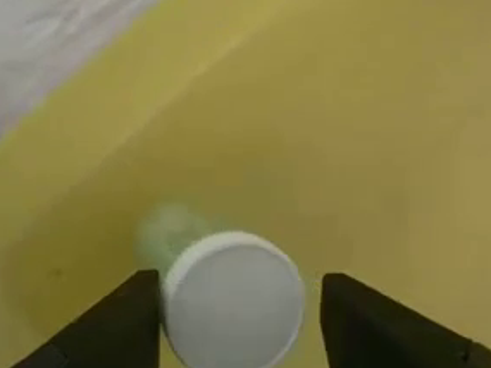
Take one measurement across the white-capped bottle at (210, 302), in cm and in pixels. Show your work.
Physical size ≈ 2.5 cm
Edges: (186, 363), (238, 231)
Size in the image = √((238 − 186)² + (363 − 231)²) = 142 px
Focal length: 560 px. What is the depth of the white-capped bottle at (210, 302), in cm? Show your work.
Depth = focal length × physical size ÷ size in the image = 560 × 2.5 ÷ 142 = 9.9 cm
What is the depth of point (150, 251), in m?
0.154
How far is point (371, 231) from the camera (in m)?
0.160
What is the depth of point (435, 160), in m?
0.159
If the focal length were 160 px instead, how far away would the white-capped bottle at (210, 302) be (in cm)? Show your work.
Depth = focal length × physical size ÷ size in the image = 160 × 2.5 ÷ 142 = 2.8 cm
